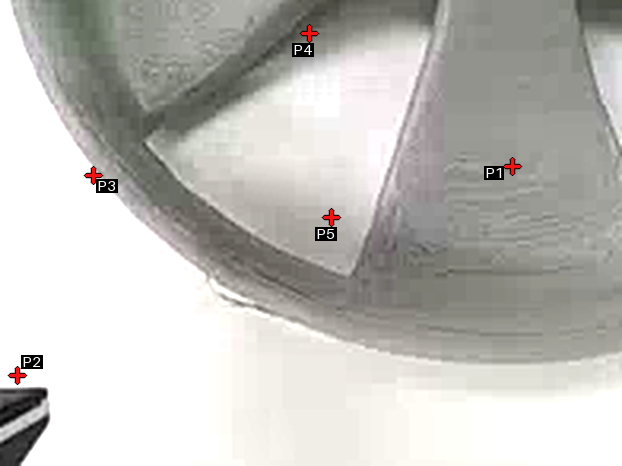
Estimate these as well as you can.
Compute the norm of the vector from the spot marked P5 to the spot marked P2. 0.110 metres
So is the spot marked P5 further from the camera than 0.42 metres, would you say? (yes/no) no
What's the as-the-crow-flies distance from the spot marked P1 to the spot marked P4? 0.084 metres
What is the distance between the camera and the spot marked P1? 0.197 metres
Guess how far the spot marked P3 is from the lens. 0.233 metres
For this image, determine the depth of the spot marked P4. 0.230 metres
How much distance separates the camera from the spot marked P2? 0.225 metres
